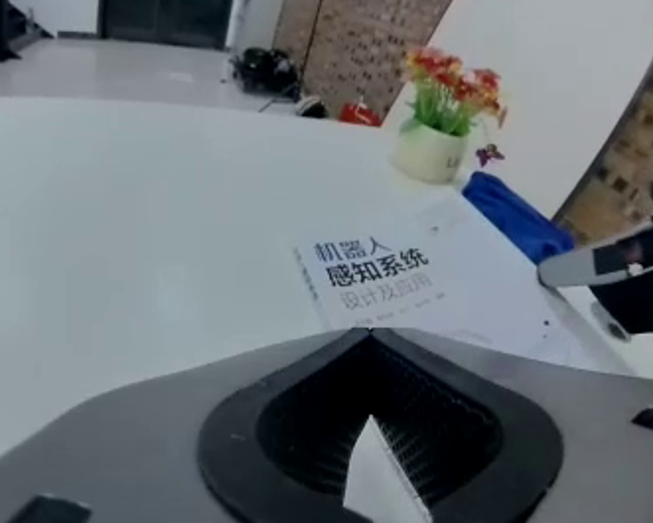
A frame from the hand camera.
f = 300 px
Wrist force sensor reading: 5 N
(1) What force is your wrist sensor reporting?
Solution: 5 N
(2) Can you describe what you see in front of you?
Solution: I see a white table holding a pale book with Chinese writing, a pot of red and orange flowers, and a blue item that looks like folded cloth. Part of a grey and black device fills the bottom of the view, and another grey and black part reaches in from the right. Behind the table are a pale floor, a dark doorway and a brown patterned wall.
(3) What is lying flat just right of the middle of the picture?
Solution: It is a book with a pale cover and a Chinese title.
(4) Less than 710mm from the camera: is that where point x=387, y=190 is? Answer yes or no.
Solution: Yes.
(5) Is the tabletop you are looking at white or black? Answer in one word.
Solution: White
